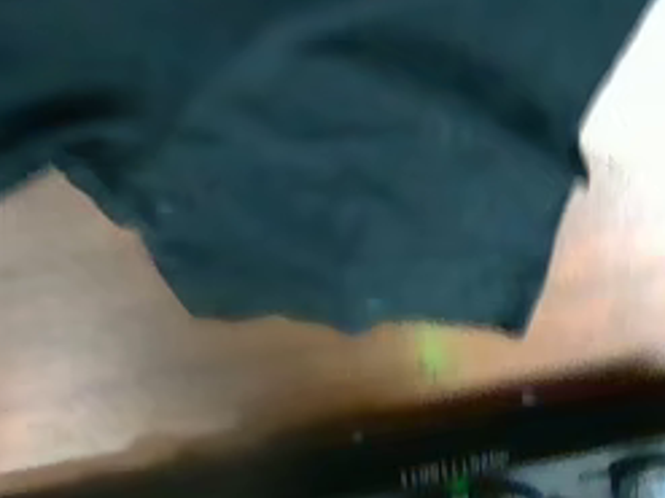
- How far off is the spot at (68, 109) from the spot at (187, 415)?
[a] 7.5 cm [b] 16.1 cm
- [b] 16.1 cm
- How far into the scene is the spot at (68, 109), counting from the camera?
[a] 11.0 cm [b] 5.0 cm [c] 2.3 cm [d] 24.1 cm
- [d] 24.1 cm
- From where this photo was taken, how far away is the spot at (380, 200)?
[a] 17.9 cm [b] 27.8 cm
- [b] 27.8 cm
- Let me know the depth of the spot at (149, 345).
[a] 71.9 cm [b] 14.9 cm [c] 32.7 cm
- [c] 32.7 cm
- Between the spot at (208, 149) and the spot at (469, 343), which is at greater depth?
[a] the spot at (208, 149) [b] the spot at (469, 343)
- [b] the spot at (469, 343)
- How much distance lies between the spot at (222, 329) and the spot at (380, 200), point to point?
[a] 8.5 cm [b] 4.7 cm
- [a] 8.5 cm
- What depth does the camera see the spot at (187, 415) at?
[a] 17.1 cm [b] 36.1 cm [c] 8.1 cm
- [b] 36.1 cm
